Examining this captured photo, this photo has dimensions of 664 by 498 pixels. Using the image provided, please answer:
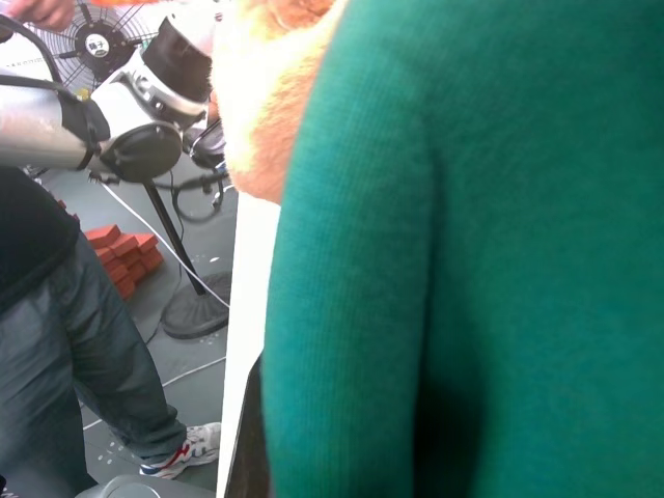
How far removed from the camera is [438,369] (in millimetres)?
62

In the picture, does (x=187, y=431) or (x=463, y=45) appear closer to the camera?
(x=463, y=45)

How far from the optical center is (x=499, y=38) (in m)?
0.055

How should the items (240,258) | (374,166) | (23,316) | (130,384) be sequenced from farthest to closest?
1. (130,384)
2. (23,316)
3. (240,258)
4. (374,166)

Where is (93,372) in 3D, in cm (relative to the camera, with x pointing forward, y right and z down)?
(78.1, -44.8, 24.0)

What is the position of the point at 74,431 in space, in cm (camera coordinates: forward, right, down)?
(67.6, -42.2, 30.5)

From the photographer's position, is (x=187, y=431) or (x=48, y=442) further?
(x=187, y=431)

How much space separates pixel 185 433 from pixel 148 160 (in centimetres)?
86.6

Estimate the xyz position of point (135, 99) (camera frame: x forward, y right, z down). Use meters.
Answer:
(0.313, -0.147, -0.115)

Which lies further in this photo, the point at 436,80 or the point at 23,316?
the point at 23,316

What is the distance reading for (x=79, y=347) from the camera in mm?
728

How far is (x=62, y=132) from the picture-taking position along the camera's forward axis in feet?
0.969

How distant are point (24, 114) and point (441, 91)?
0.326m

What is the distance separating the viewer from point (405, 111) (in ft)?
0.184

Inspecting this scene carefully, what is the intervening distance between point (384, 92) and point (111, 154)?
0.320m

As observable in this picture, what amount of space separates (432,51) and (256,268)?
1.099 ft

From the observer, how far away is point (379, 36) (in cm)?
5.6

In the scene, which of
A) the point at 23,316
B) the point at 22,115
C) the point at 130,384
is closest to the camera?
the point at 22,115

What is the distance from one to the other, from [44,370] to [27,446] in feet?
0.373

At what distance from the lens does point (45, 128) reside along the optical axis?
0.289 m

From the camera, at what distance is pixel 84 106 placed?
30.7cm

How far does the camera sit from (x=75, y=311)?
69.5 cm

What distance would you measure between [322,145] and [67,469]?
0.839 metres
